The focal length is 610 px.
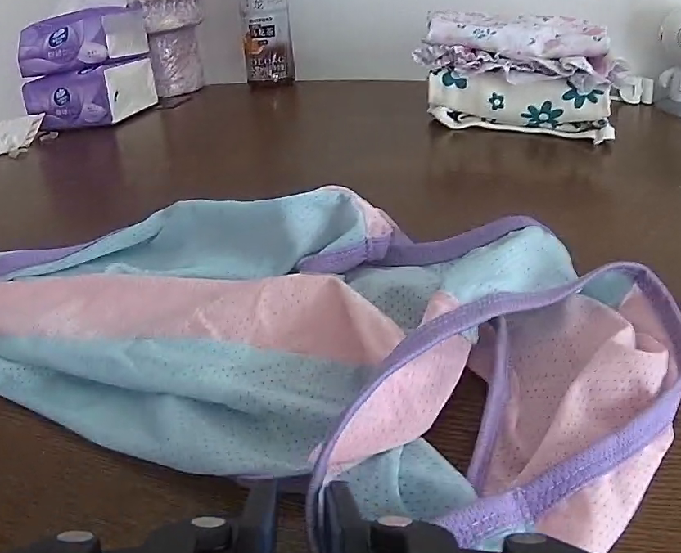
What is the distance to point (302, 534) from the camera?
15.5 centimetres

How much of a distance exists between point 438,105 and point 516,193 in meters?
0.171

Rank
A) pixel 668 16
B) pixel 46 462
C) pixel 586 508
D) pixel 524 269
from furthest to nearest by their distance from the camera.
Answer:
pixel 668 16 > pixel 524 269 > pixel 46 462 > pixel 586 508

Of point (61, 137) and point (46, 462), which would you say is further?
point (61, 137)

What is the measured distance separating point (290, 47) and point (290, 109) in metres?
0.167

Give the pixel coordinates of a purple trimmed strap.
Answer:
(320,514)

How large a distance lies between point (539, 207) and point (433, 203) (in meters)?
0.068

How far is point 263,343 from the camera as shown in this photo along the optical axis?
8.60 inches

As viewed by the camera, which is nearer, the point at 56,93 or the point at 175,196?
the point at 175,196

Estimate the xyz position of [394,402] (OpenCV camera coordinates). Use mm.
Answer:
(16, 35, 170)

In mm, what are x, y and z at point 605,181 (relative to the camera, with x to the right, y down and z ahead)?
(192, -73, 414)

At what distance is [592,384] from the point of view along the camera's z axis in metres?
0.192

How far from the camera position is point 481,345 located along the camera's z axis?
228mm

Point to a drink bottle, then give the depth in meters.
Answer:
(267,15), 0.712 meters

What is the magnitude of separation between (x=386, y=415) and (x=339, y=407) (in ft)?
0.094

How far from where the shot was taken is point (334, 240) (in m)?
0.272

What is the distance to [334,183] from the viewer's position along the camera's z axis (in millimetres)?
421

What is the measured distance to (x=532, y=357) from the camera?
21.2 cm

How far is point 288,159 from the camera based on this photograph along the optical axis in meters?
0.476
